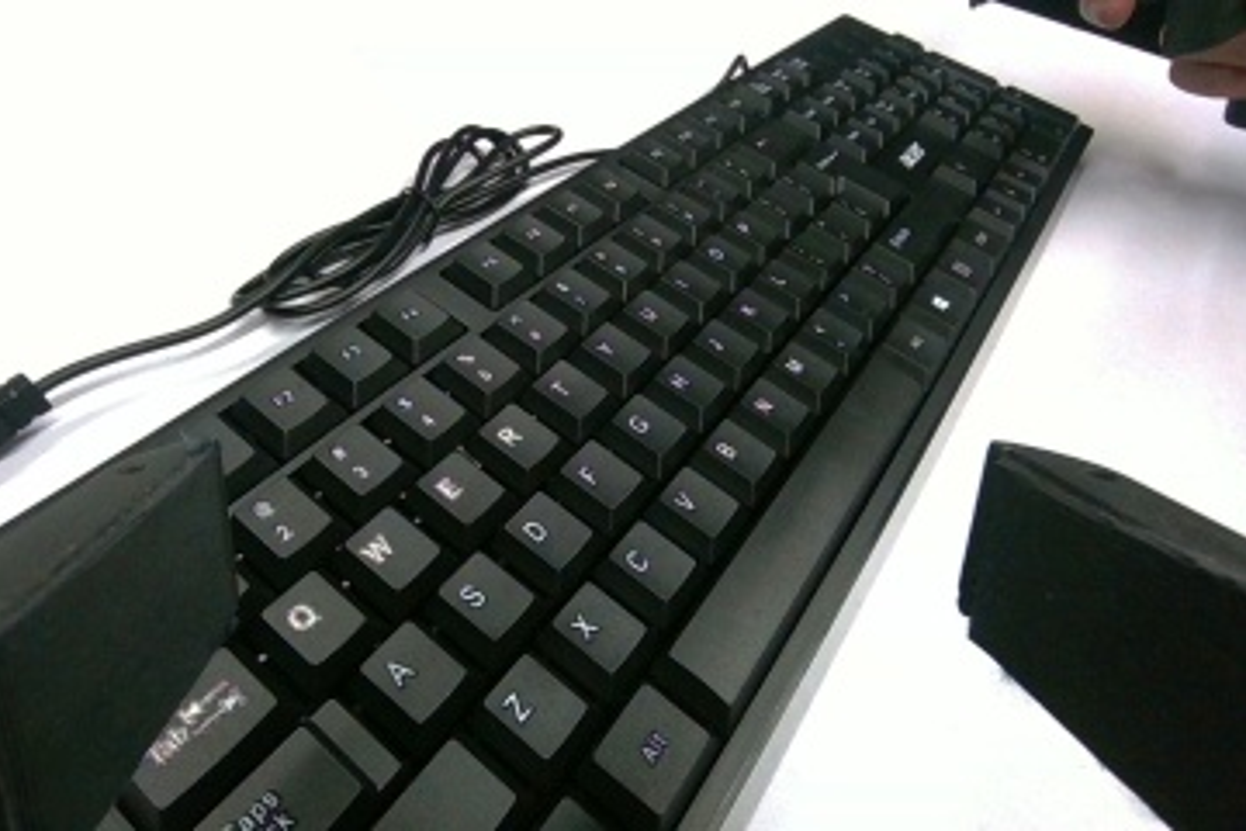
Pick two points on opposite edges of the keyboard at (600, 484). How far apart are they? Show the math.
Physical size ≈ 13.5 cm
Endpoints: (457, 252), (763, 747)
Size in the image = √((763 − 457)² + (747 − 252)²) = 582 px
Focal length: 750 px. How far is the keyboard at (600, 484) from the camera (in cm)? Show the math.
Distance from the camera = focal length × physical size ÷ size in the image = 750 × 13.5 ÷ 582 = 17.4 cm
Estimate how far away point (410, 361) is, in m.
0.176
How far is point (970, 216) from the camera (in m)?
0.259
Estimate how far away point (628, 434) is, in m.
0.168
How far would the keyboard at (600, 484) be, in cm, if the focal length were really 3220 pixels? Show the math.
Distance from the camera = focal length × physical size ÷ size in the image = 3220 × 13.5 ÷ 582 = 74.7 cm
